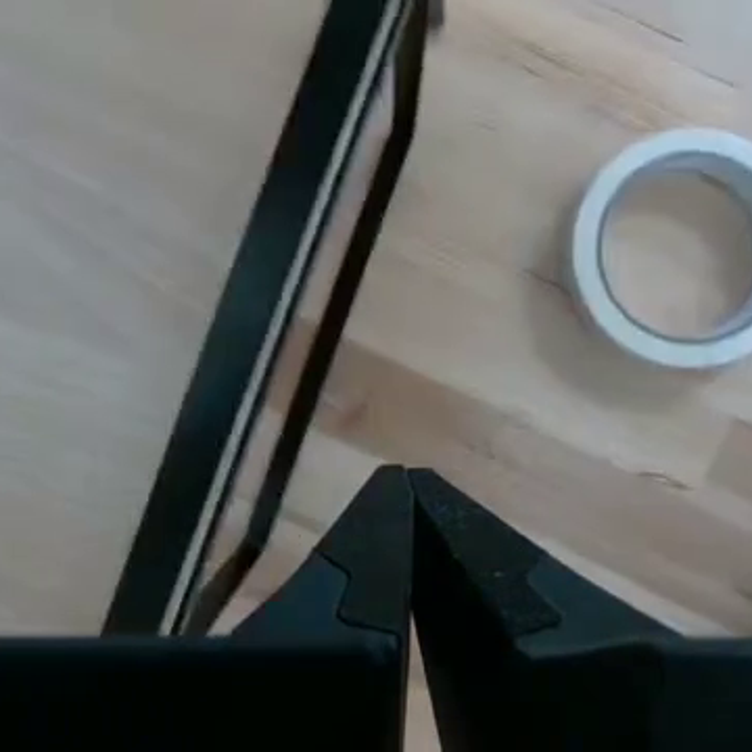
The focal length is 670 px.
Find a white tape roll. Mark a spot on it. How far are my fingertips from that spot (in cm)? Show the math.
Where the fingertips would meet: at (409, 494), depth: about 10.9 cm
White tape roll: at (696, 153), depth: about 28.9 cm
Forward = object depth - fingertip depth = 28.9 - 10.9 = 18.0 cm
Right of the fingertips: about 14.1 cm
Down from the fingertips: about -11.6 cm
Straight-line distance = sqrt(forward^2 + right^2 + down^2) = sqrt(18.0^2 + 14.1^2 + (-11.6)^2) = 25.6 cm
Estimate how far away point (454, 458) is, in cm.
31.0
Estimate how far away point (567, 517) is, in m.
0.310
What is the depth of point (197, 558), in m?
0.133
